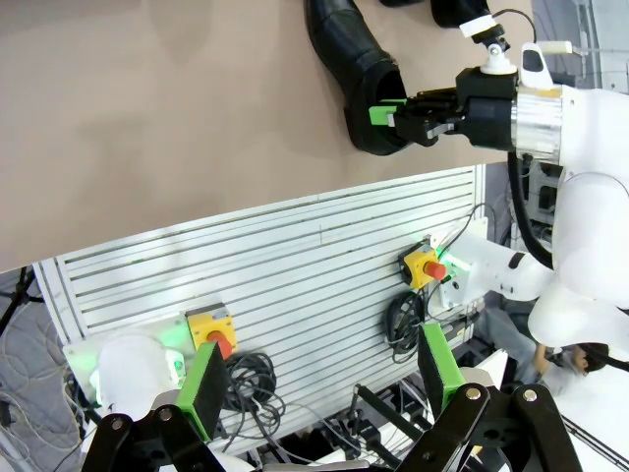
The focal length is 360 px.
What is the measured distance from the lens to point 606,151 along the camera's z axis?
244 millimetres

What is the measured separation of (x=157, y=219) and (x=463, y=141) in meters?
0.56

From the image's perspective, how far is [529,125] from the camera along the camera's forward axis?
0.30 meters

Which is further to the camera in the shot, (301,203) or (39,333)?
(39,333)

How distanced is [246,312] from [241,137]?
0.35 m

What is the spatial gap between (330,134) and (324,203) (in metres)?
0.20

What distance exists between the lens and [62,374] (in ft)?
3.76

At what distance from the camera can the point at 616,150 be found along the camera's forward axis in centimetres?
23.5

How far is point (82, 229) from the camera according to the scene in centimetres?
36.6

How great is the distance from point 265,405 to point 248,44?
68.9cm

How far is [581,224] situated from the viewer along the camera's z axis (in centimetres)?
26.8

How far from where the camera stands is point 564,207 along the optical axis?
0.29 meters

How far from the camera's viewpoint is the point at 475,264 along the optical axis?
2.657ft

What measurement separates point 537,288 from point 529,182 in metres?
1.97

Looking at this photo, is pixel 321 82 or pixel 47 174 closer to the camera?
pixel 47 174

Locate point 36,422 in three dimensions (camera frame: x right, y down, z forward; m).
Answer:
(-1.290, 0.828, 1.106)

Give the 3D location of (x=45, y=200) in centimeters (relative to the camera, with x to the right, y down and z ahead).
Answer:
(-32.1, -4.9, 33.2)

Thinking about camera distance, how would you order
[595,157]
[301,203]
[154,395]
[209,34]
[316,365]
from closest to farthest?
[595,157] < [209,34] < [154,395] < [301,203] < [316,365]

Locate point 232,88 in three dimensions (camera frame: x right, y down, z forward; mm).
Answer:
(-108, -193, 412)

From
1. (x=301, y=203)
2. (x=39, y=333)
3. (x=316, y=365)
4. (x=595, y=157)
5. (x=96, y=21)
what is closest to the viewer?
(x=595, y=157)

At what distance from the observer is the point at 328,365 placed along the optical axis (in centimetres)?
81.0

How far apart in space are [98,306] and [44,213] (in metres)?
0.24

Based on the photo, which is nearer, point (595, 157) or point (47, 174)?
point (595, 157)
